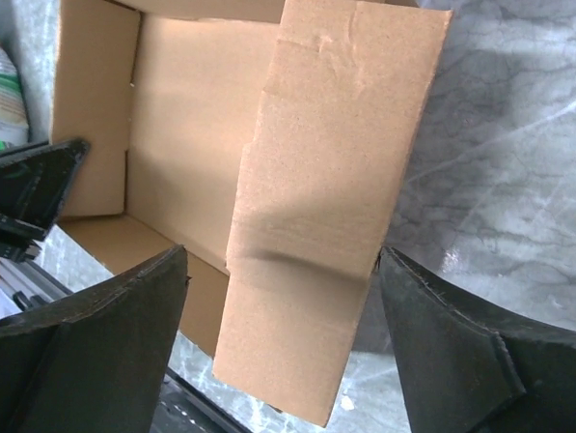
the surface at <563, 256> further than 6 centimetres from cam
Yes.
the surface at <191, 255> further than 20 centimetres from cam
Yes.
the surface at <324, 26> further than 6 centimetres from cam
Yes.
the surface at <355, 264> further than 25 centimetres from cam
No.
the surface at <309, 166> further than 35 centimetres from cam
No.
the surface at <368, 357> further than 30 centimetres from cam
No.
